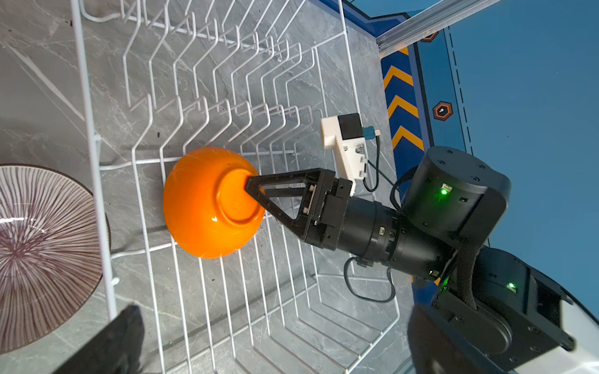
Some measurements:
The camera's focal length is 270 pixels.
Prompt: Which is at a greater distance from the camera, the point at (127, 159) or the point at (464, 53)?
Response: The point at (464, 53).

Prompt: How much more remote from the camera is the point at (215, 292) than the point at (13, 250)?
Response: Around 12.1 centimetres.

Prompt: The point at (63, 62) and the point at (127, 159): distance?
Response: Around 10.2 centimetres.

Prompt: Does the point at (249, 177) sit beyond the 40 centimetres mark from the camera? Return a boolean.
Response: False

